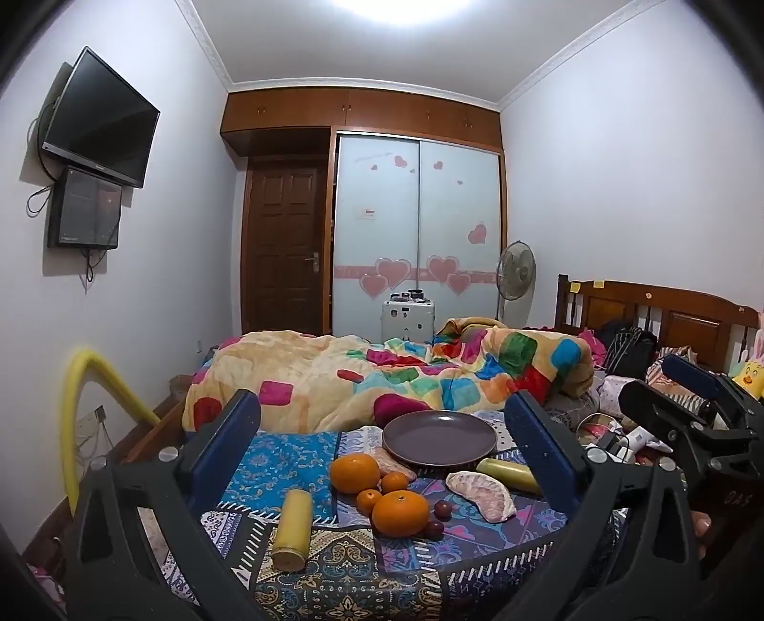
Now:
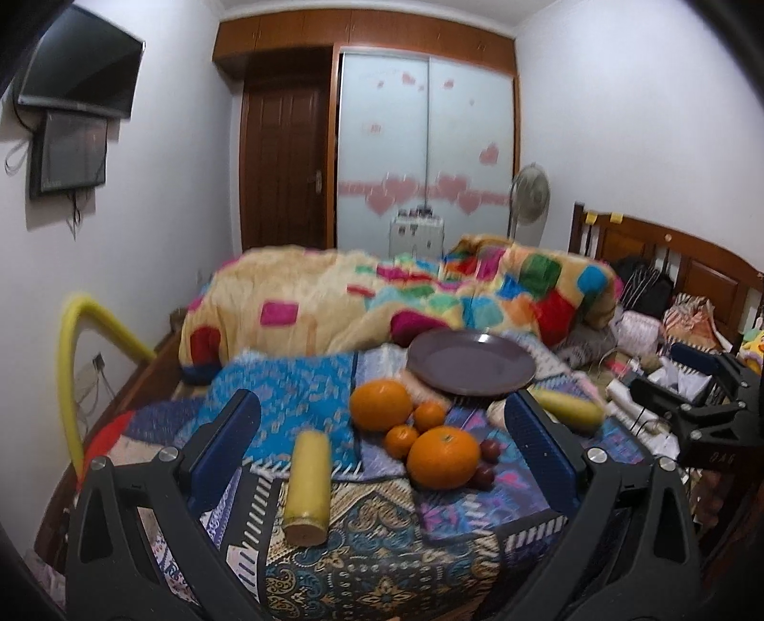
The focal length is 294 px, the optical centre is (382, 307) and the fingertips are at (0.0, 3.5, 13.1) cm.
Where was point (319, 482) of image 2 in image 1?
[301, 525]
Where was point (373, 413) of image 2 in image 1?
[346, 478]
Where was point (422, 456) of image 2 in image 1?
[381, 511]
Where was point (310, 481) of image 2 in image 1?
[294, 524]
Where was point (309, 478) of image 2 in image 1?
[294, 522]
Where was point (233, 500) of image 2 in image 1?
[234, 536]
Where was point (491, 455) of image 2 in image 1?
[444, 513]
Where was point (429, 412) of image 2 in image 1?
[394, 479]
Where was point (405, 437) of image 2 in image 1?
[372, 498]
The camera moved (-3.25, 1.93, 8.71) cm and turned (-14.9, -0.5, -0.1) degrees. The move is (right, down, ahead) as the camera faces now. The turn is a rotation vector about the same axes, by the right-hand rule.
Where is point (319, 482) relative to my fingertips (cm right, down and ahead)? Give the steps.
In image 1: (301, 525)
Lens distortion: too large to triangulate
Estimated depth ≈ 20.8 cm
Right of the camera ≈ -5.2 cm
Down from the camera ≈ 14.4 cm
Offset = (right, down, depth) - fingertips = (-5.2, 14.4, 20.8) - (0.0, 3.5, 13.1) = (-5.2, 10.9, 7.7) cm
Between the fingers? no
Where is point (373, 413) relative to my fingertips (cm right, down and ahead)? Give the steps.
In image 1: (346, 478)
Lens distortion: too large to triangulate
Estimated depth ≈ 28.0 cm
Right of the camera ≈ -0.9 cm
Down from the camera ≈ 10.5 cm
Offset = (right, down, depth) - fingertips = (-0.9, 10.5, 28.0) - (0.0, 3.5, 13.1) = (-0.9, 7.0, 14.9) cm
Between the fingers? no
